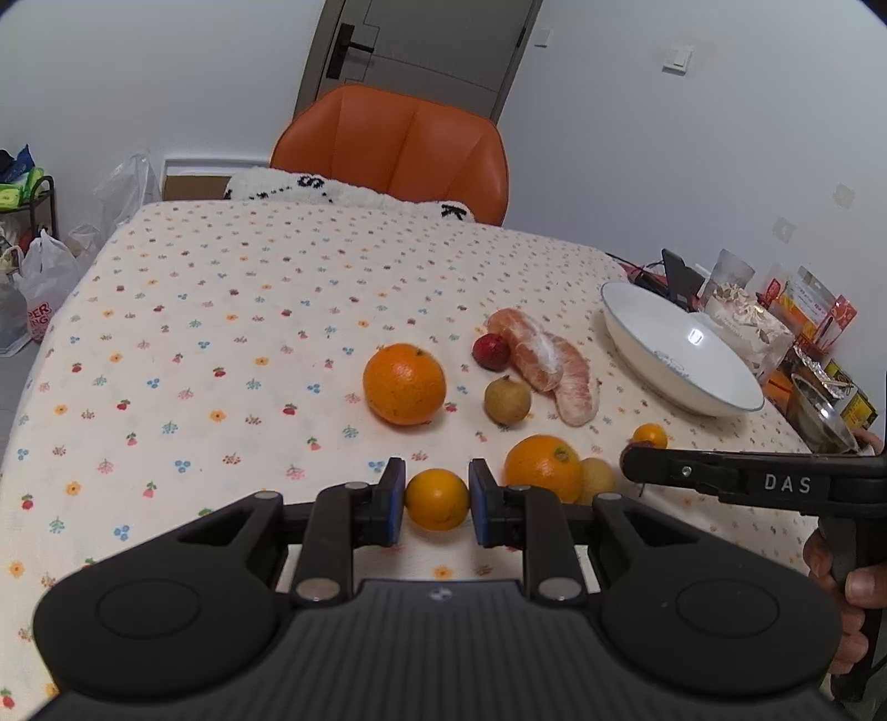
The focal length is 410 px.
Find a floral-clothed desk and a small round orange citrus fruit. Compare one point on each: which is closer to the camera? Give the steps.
Floral-clothed desk: at (222, 333), depth ≈ 22.3 cm
Small round orange citrus fruit: at (437, 498), depth ≈ 13.6 cm
Comparison: 13.6 < 22.3
Closer to the camera: small round orange citrus fruit
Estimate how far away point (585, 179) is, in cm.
126.6
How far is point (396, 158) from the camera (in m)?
0.778
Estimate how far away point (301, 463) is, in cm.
17.3
